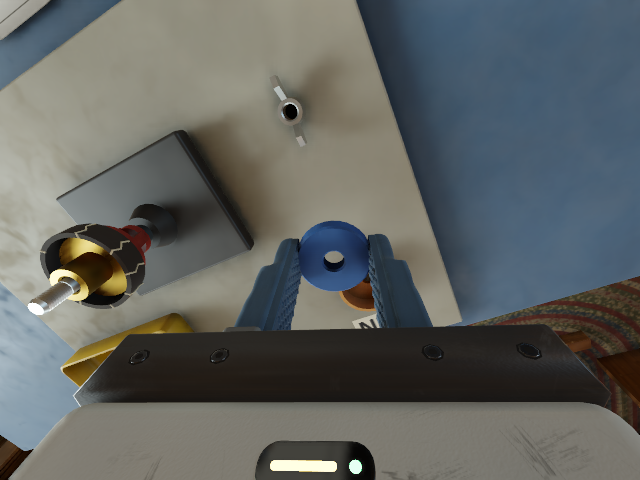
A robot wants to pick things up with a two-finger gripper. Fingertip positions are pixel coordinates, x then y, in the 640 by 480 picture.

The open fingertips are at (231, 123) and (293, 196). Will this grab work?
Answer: No

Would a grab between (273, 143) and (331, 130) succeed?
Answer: Yes

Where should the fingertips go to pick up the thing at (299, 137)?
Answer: [[266, 116], [319, 105]]

